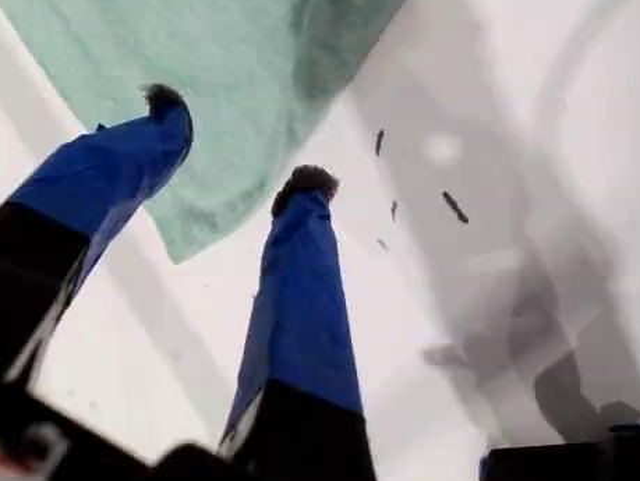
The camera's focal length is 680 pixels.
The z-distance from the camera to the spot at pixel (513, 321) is 267 mm.
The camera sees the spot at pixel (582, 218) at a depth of 240 mm.
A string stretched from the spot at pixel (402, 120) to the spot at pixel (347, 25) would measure 39 mm.
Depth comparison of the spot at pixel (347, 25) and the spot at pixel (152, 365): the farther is the spot at pixel (152, 365).
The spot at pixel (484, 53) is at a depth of 230 mm.
